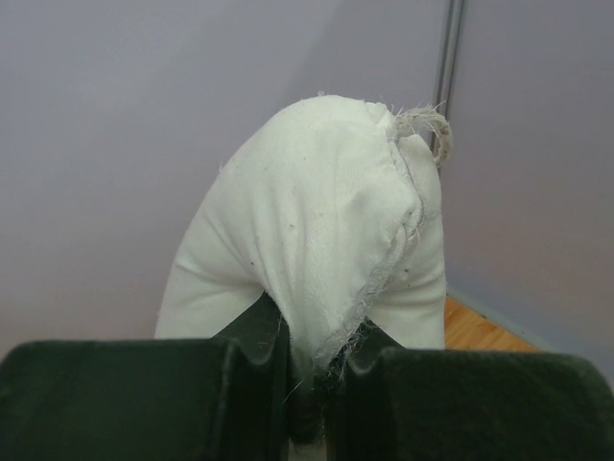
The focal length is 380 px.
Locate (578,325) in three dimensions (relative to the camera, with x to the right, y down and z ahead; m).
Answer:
(0.543, 0.187, 0.758)

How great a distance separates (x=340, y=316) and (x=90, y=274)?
529 millimetres

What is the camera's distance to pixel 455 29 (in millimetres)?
732

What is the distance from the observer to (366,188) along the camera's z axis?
98 millimetres

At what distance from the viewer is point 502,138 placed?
74.7cm

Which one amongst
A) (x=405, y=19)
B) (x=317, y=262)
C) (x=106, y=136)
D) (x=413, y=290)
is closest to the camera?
(x=317, y=262)

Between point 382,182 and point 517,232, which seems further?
point 517,232

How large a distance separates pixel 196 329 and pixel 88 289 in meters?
0.482

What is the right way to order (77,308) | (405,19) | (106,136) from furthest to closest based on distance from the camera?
1. (405,19)
2. (77,308)
3. (106,136)

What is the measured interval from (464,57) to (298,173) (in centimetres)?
78.8

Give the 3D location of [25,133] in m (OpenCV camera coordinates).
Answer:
(-0.317, -0.110, 0.407)

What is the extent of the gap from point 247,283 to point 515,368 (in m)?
0.091

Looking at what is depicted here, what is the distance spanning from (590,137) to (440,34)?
34.4cm

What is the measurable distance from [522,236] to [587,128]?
0.806ft

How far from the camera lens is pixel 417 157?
0.373 feet

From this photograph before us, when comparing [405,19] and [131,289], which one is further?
[405,19]

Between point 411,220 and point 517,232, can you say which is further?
point 517,232

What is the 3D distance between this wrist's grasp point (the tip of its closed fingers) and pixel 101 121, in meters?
0.423

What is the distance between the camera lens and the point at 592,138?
24.67 inches

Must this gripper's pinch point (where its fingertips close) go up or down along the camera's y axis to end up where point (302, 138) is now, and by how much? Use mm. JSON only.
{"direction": "up", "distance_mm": 46}

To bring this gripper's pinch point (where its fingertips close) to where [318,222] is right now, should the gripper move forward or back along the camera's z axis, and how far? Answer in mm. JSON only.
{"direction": "back", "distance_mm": 53}

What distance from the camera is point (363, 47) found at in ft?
2.127

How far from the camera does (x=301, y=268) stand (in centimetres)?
9.3

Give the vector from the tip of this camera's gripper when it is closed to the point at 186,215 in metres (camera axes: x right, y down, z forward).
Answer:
(-0.191, -0.046, 0.420)

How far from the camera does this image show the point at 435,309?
13.3 centimetres

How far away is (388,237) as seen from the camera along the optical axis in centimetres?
9.0

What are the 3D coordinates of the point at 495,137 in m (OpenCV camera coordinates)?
(0.371, -0.195, 0.756)
